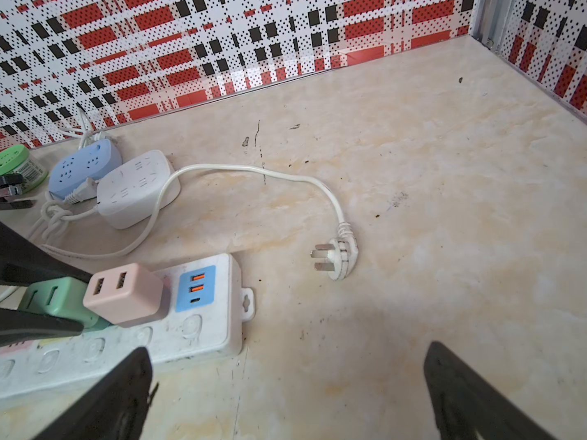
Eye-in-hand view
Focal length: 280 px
fingertips → the white power strip near (4, 378) (meters)	0.274
